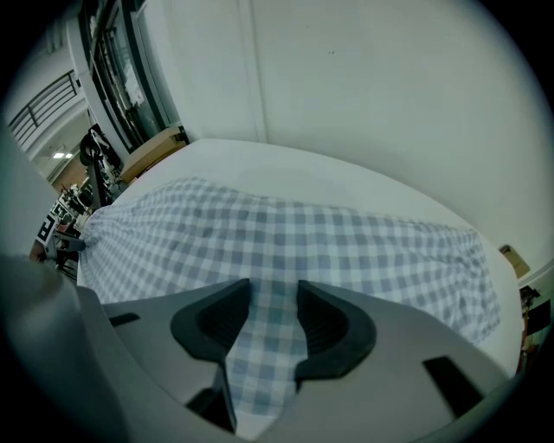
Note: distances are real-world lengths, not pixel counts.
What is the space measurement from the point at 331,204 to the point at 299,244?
76 mm

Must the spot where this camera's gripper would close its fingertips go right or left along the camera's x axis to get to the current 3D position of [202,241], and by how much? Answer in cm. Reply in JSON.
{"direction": "left", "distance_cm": 7.2}

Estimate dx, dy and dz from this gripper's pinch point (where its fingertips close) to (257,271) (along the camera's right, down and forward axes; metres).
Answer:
(-0.008, -0.005, 0.005)

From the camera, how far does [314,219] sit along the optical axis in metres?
0.136

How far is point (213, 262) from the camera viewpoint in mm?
120

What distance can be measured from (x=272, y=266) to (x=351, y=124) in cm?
31.9

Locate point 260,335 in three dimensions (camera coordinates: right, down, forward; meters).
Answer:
(-0.010, 0.090, 0.081)

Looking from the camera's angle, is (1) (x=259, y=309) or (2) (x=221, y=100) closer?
(1) (x=259, y=309)

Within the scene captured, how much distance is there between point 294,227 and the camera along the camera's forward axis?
134 millimetres

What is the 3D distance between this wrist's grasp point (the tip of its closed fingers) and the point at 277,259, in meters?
0.021

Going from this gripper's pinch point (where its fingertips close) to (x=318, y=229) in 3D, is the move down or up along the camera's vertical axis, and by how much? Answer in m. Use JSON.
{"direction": "up", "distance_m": 0.041}

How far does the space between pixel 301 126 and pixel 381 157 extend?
20.4 cm

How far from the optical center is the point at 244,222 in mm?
142

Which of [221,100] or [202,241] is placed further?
[221,100]

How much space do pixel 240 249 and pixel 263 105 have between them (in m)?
0.360

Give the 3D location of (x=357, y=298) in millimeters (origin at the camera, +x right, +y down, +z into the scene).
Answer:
(48, 46, 60)

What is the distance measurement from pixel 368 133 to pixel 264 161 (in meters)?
0.235

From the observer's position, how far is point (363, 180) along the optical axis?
0.625 feet

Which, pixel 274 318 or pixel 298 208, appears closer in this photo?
pixel 274 318

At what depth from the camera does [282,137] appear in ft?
1.074

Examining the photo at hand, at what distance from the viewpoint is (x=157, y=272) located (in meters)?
0.116

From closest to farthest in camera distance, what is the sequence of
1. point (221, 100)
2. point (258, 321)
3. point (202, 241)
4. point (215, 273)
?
point (258, 321) → point (215, 273) → point (202, 241) → point (221, 100)

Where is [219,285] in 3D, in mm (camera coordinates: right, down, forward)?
(-37, 47, 80)

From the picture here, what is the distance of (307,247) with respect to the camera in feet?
0.393

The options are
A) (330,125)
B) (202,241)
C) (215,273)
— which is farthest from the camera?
(330,125)

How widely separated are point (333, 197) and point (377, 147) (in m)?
0.206

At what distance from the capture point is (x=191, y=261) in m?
0.121
